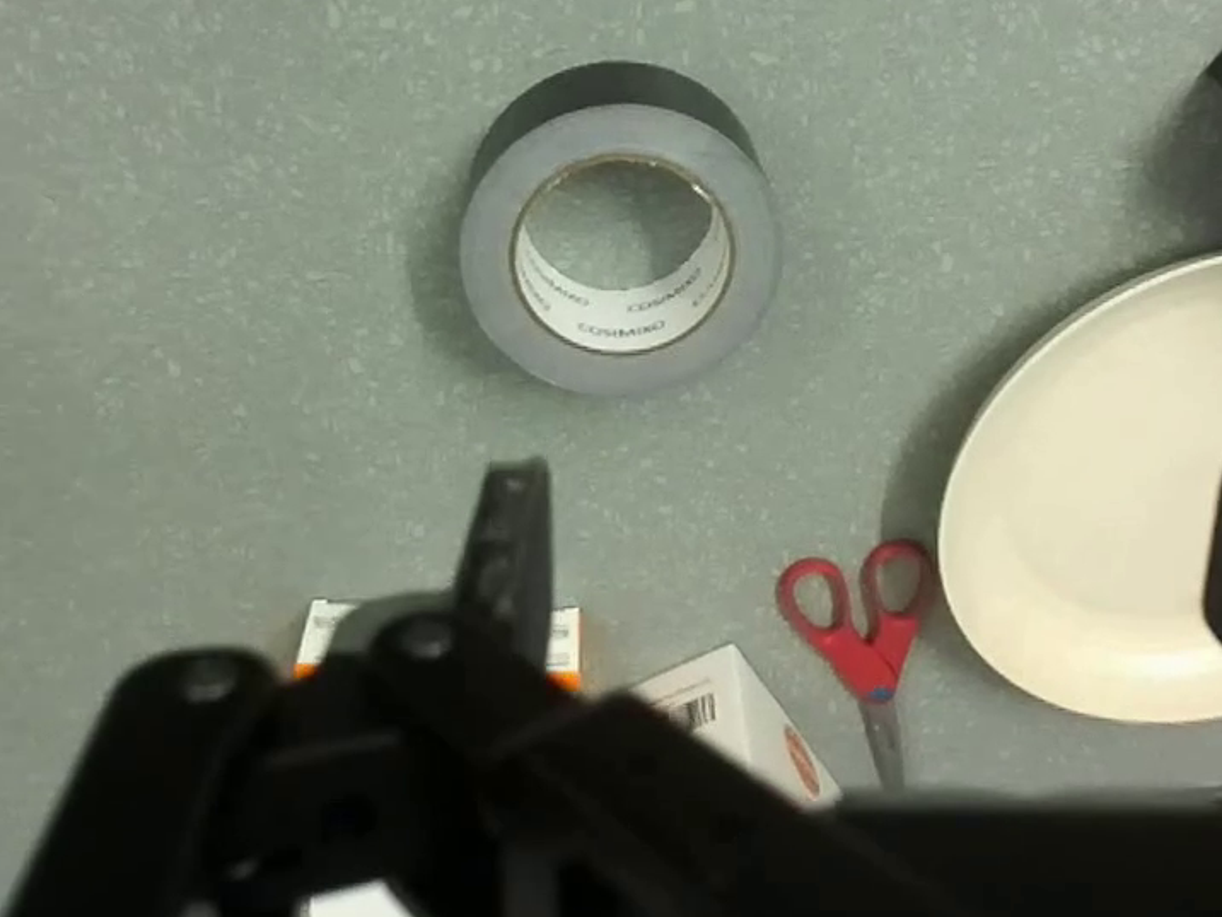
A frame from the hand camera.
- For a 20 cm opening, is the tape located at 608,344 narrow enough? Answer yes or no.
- Yes.
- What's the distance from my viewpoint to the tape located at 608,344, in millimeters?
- ~487 mm.
